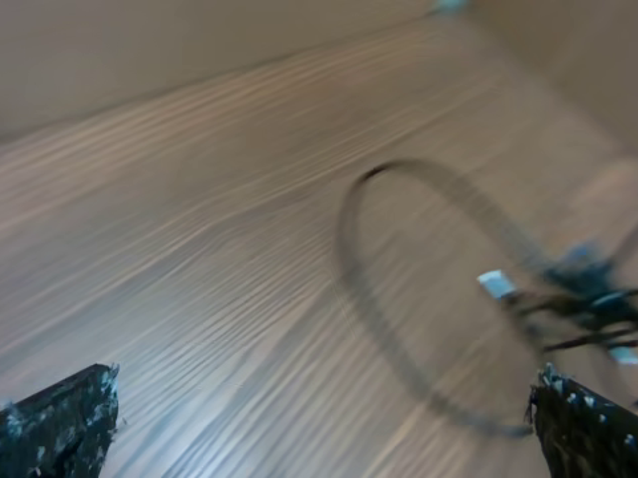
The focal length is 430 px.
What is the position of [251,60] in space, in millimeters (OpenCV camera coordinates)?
(-75, -202, 489)

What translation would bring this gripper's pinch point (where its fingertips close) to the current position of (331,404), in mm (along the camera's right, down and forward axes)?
(7, 88, 222)

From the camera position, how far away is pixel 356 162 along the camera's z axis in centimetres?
46.8

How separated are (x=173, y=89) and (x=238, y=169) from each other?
11.5 centimetres

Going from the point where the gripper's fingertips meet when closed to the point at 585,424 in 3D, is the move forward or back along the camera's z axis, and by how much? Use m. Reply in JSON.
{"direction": "back", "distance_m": 0.020}

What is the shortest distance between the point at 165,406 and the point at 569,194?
54.7 cm

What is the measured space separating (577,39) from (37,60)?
2.434 ft

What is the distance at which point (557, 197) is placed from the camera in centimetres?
55.3

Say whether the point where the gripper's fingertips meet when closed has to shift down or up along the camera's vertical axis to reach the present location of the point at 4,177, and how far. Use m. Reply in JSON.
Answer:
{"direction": "up", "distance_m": 0.081}

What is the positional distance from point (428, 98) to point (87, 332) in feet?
1.604

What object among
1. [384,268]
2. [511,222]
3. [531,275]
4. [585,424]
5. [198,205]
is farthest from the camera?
[511,222]

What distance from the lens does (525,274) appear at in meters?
0.456

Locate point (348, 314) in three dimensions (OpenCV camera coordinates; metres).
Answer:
(0.025, 0.063, 0.363)

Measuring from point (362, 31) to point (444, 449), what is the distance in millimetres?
536

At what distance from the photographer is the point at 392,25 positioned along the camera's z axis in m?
0.657

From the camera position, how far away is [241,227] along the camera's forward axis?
0.376 m

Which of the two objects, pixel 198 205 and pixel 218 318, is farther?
pixel 198 205

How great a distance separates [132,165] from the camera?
375 millimetres

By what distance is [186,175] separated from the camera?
38.7 centimetres

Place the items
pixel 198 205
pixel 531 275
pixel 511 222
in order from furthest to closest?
pixel 511 222, pixel 531 275, pixel 198 205

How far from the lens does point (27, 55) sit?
317 mm

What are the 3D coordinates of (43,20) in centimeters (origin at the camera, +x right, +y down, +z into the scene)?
(-19.4, -15.4, 30.6)

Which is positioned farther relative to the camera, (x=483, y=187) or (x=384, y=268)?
(x=483, y=187)

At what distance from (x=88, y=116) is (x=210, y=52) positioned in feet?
0.438

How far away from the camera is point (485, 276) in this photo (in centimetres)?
43.6

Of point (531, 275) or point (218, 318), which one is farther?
point (531, 275)

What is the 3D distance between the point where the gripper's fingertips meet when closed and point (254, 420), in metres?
0.224
